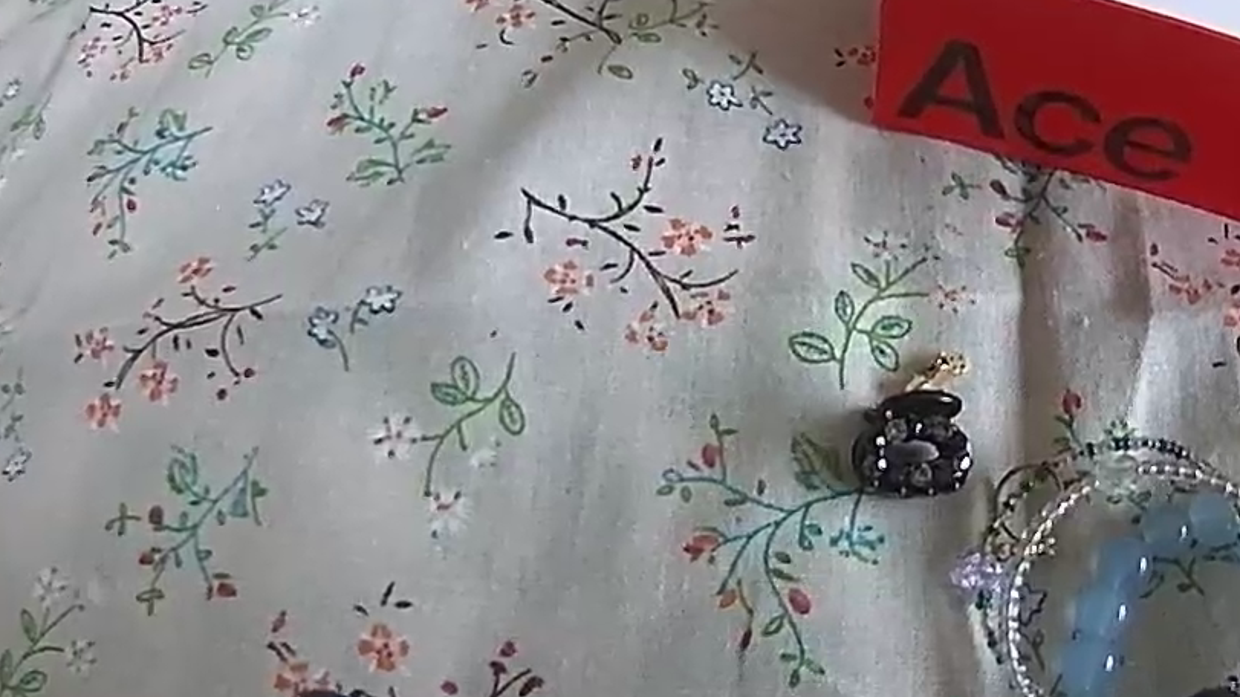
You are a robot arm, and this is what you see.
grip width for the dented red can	Dented red can not found.
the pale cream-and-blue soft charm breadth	No pale cream-and-blue soft charm in view.
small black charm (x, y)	x=915, y=451
